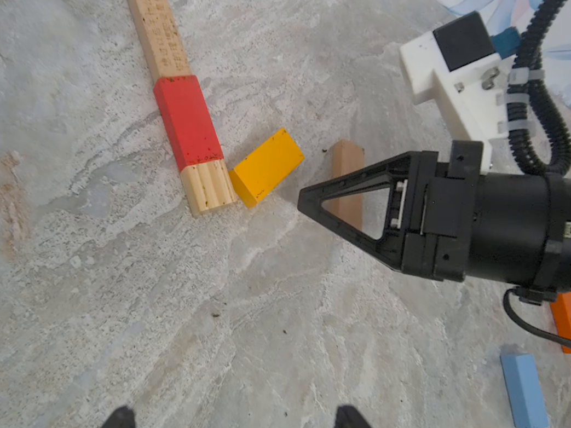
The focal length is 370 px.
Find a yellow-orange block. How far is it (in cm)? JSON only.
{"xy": [265, 168], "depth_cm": 26.7}
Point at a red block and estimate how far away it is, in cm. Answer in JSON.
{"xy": [177, 92], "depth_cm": 25.0}
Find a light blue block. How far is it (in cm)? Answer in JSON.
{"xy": [517, 364], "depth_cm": 34.5}
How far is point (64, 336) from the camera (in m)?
0.198
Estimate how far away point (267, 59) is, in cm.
31.6
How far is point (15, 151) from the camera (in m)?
0.209
